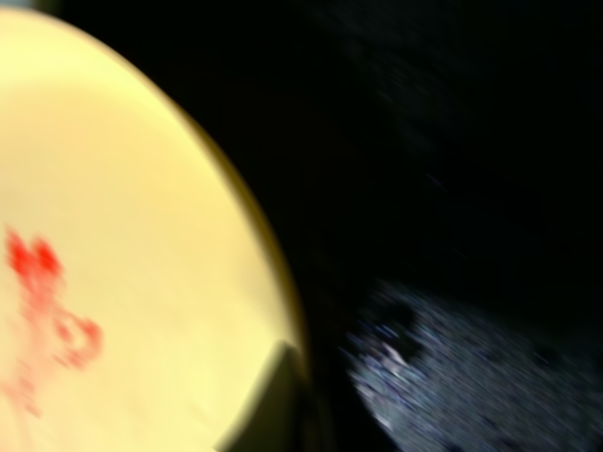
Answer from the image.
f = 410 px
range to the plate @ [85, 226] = 14.5 centimeters
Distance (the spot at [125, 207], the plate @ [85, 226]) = 2.2 centimeters
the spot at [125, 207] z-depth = 13.6 centimeters
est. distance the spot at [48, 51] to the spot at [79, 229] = 6.0 centimeters
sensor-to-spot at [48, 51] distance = 13.1 centimeters
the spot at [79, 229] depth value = 14.6 centimeters
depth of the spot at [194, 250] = 12.7 centimeters
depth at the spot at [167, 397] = 14.1 centimeters
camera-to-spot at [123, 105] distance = 12.7 centimeters
